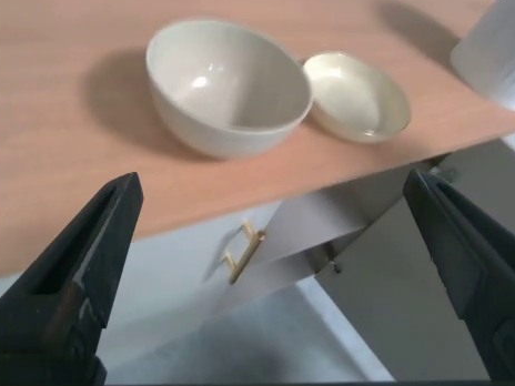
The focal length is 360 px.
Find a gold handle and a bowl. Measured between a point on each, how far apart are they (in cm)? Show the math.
Gold handle: at (255, 236), depth ≈ 40.1 cm
Bowl: at (231, 90), depth ≈ 37.0 cm
Gap in the image plane ≈ 15.5 cm
Depth gap = 40.1 - 37.0 = 3.1 cm
Distance = sqrt(gap in the image plane^2 + depth gap^2) = sqrt(15.5^2 + 3.1^2) = 15.8 cm
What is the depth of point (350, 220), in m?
0.826
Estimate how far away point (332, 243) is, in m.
0.924
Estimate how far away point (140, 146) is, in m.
0.303
